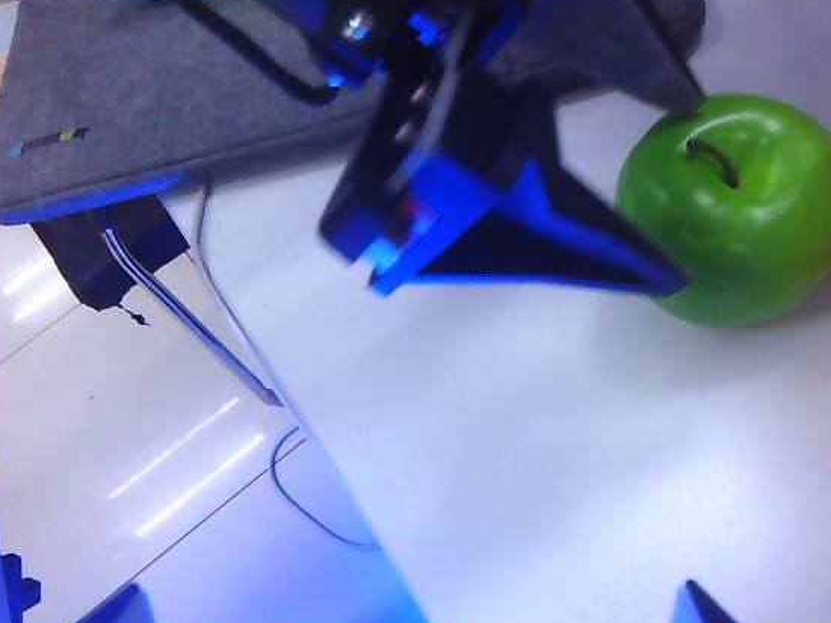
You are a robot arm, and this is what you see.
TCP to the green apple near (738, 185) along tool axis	156 mm
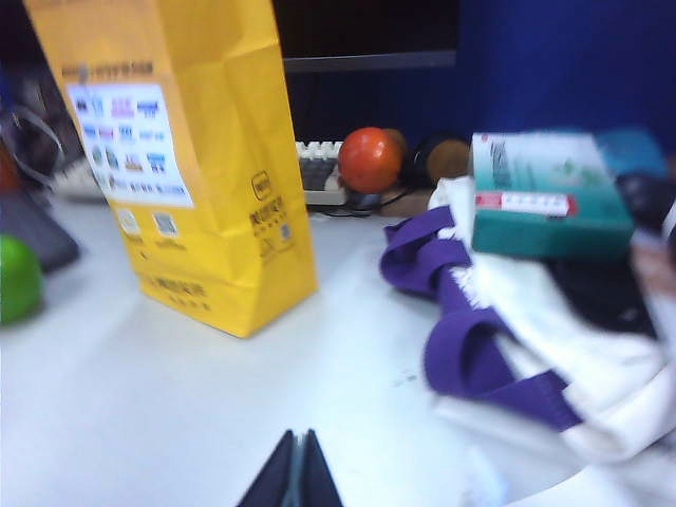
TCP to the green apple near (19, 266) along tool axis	290 mm
